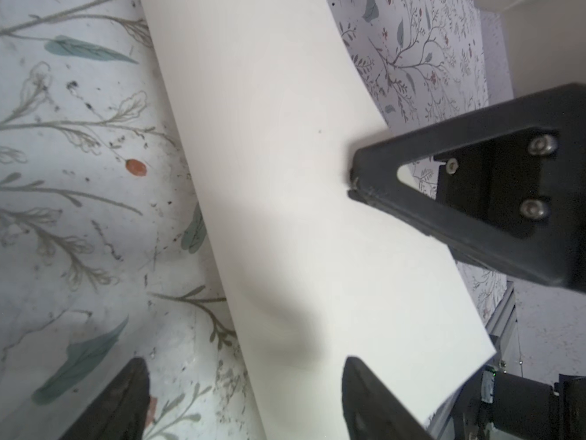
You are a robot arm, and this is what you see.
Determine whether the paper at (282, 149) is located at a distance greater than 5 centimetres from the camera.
yep

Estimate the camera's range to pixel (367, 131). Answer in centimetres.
11.9 centimetres

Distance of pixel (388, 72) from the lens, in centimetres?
27.7 centimetres

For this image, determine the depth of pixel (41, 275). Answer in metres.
0.080 metres

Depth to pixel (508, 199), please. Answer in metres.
0.129 metres

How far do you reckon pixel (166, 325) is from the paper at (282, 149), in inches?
3.0 inches

